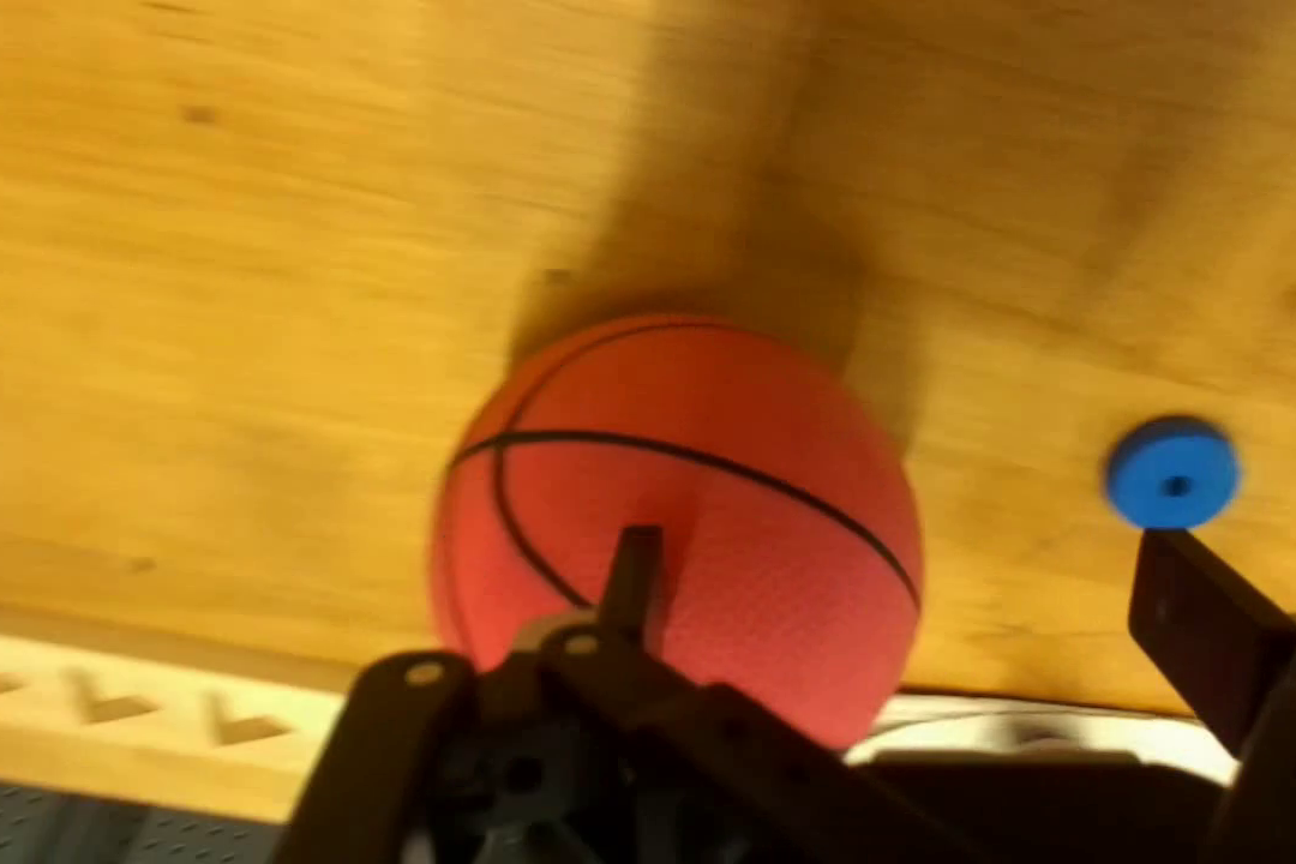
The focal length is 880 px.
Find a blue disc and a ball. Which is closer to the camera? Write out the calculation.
Blue disc: pixel (1173, 466), depth ≈ 26.1 cm
Ball: pixel (666, 424), depth ≈ 18.0 cm
Compare the depths: 18.0 < 26.1
Closer: ball
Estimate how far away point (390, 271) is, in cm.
24.5
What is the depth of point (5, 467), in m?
0.29
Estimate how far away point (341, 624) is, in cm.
32.9
